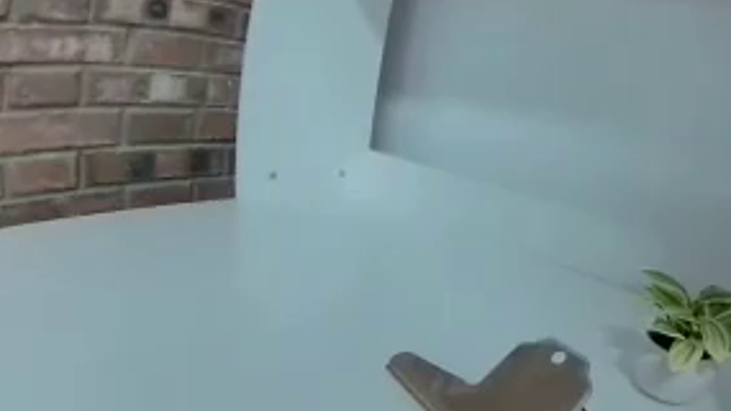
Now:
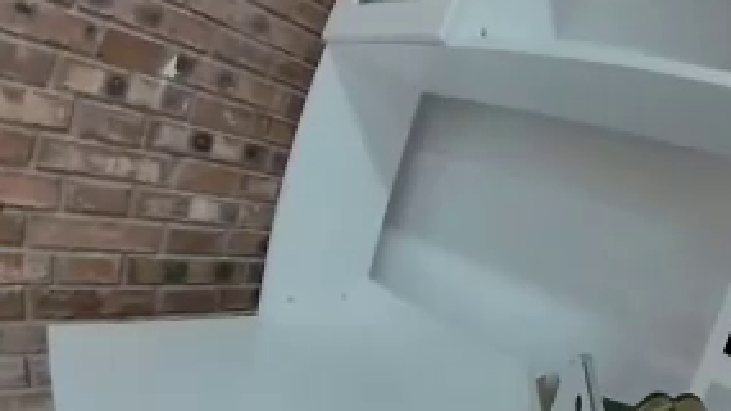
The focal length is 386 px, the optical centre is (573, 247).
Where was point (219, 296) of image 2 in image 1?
[196, 191]
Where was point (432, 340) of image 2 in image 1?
[448, 201]
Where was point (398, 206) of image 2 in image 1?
[395, 65]
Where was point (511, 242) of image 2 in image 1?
[536, 73]
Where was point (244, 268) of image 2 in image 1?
[223, 155]
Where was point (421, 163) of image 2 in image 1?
[419, 13]
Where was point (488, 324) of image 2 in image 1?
[517, 181]
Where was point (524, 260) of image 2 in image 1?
[554, 91]
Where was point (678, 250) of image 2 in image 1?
out of view
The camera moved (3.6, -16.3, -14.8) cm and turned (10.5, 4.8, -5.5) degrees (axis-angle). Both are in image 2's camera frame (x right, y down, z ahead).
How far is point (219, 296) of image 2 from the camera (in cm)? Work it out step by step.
Same point in image 1: (196, 191)
Lens distortion: too large to triangulate
Depth by eye ≈ 60.4 cm
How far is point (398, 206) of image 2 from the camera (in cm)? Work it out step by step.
Same point in image 1: (395, 65)
Lens distortion: too large to triangulate
Depth by eye ≈ 87.8 cm
